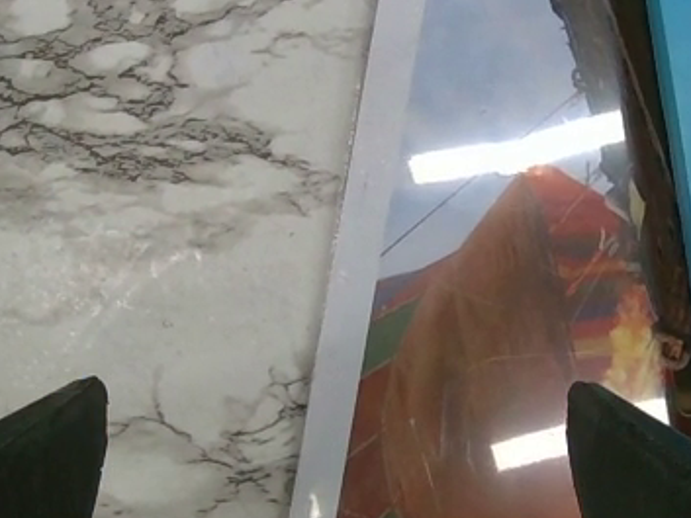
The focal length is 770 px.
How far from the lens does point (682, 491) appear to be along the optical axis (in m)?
0.092

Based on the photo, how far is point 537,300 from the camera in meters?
0.271

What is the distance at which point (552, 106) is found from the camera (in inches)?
10.77

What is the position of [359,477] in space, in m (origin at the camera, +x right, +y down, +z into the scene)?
(0.005, 0.077, 0.267)

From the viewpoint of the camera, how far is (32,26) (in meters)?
0.271

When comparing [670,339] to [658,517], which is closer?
[658,517]

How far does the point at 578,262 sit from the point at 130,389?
0.164 metres

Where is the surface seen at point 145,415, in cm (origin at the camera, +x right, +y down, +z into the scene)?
(-6.9, 5.5, 26.6)

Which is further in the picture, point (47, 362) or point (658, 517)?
point (47, 362)

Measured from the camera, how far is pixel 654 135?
27.0 centimetres

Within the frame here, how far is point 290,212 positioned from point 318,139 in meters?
0.027

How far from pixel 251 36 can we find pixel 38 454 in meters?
0.191

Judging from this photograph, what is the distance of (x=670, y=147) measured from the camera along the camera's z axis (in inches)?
10.34

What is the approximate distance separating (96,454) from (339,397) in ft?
0.441

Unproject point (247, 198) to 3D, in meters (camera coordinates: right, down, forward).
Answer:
(-0.034, -0.021, 0.271)

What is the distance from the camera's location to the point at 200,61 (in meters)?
0.273

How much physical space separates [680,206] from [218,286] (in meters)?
0.163

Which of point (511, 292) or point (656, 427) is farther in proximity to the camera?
point (511, 292)

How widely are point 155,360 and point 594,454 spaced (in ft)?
0.577

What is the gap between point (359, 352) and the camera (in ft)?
0.885

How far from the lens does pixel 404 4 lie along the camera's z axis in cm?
27.6
